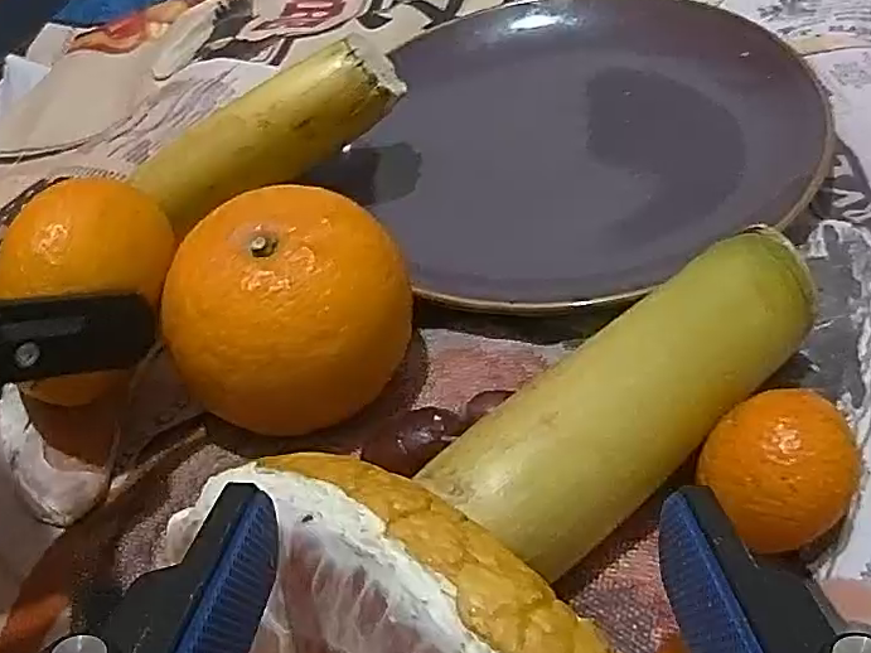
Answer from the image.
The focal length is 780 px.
Input: When you look at this photo, can you tell me which of the two, the small orange seen at (285, 293) or the dark round plate seen at (565, 145), is positioned farther away from the camera that took it? Return JSON.
Output: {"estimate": "dark round plate"}
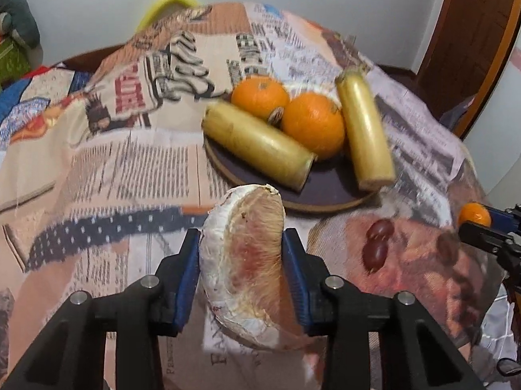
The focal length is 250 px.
Input: When you look at this photo, can you tell me which of the two, the peeled pomelo wedge seen at (243, 281) or the dark round plate seen at (330, 188), is positioned farther away from the camera that took it? Return JSON.
Output: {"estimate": "dark round plate"}
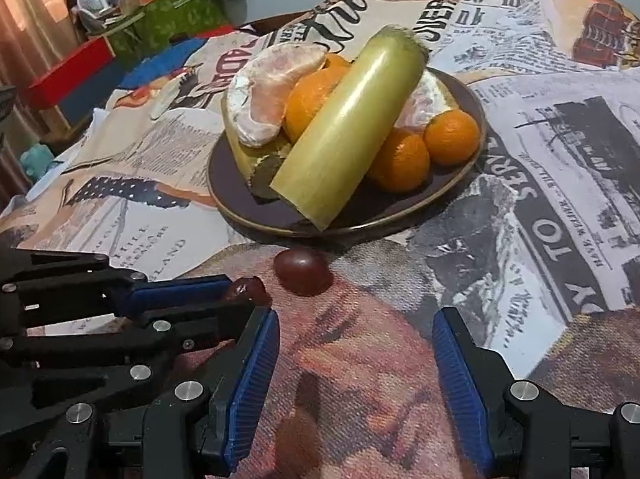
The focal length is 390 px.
Input: When you look at this photo, can you tell me which of the two, the long yellow-green fruit seen at (327, 161) or the dark round plate seen at (372, 206), is positioned farther away from the camera that took it? Return JSON.
Output: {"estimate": "dark round plate"}
